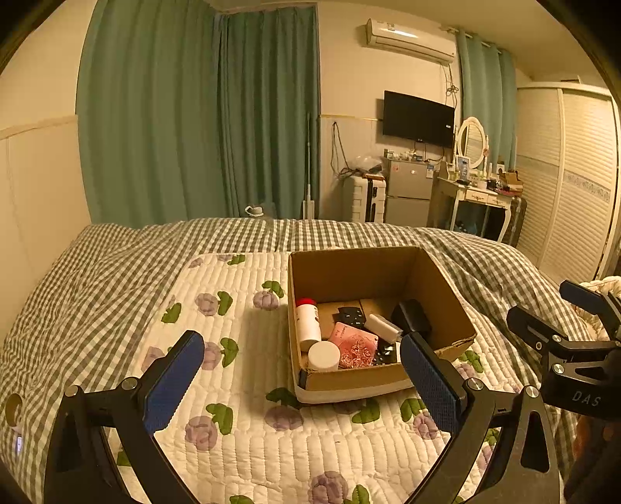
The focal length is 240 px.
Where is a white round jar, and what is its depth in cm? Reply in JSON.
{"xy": [324, 355], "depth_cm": 22.4}
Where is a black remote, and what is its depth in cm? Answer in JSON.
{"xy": [351, 314], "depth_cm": 36.8}
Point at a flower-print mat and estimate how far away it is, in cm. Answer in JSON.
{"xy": [241, 434], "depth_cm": 20.6}
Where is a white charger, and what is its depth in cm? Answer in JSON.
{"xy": [382, 328], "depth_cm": 31.9}
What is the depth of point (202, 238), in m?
0.552
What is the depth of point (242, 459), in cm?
18.1
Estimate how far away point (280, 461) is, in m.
0.185
